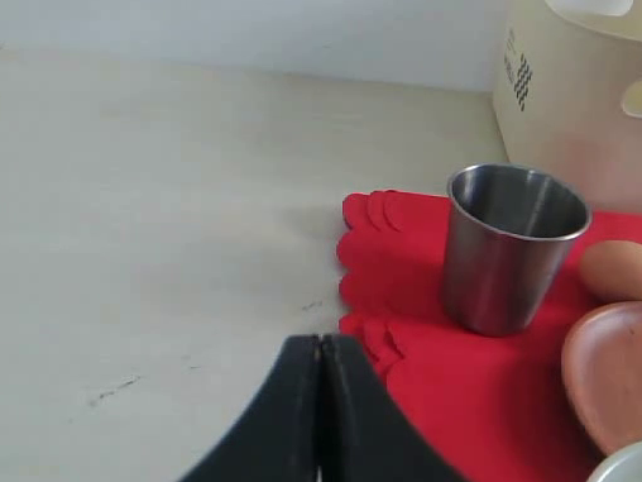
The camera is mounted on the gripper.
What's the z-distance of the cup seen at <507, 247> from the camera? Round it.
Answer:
Roughly 32 cm
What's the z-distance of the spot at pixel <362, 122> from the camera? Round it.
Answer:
Roughly 59 cm
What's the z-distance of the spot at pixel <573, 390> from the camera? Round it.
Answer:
Roughly 32 cm
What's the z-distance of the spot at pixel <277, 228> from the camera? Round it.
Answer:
Roughly 45 cm
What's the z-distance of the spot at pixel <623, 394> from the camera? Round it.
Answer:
Roughly 33 cm
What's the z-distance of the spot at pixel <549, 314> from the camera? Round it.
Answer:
Roughly 39 cm
